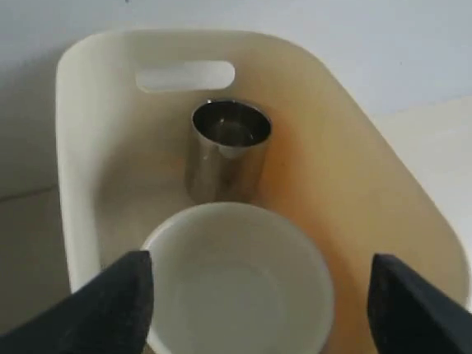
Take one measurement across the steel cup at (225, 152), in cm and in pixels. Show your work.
True size ≈ 6.2 cm
Endpoints: (189, 148), (263, 157)
Apparent size = sqrt((263 - 189)^2 + (157 - 148)^2) = 75 px
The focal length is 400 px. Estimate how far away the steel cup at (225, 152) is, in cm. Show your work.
Distance = focal length * true size / apparent size = 400 * 6.2 / 75 = 33.1 cm
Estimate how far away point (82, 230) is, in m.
0.213
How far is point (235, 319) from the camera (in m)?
0.266
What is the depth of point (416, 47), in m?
0.444
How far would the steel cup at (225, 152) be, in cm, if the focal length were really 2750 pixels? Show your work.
Distance = focal length * true size / apparent size = 2750 * 6.2 / 75 = 227.3 cm
